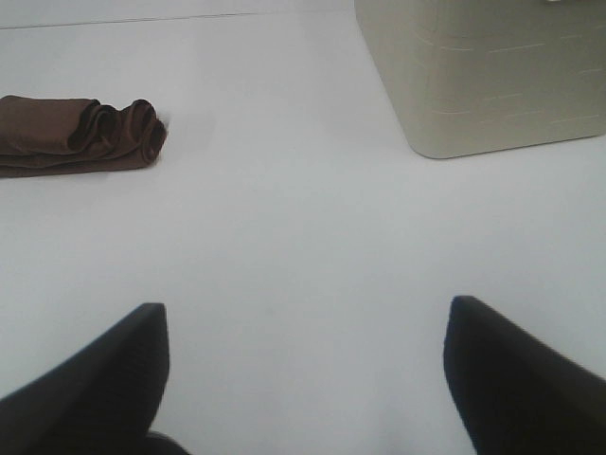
What's the camera depth reading for the beige bin @ <483, 77>? Measure in centimeters. Number only. -> 40.1
Horizontally speaking, is the beige bin @ <483, 77> right of the tool tip? -> yes
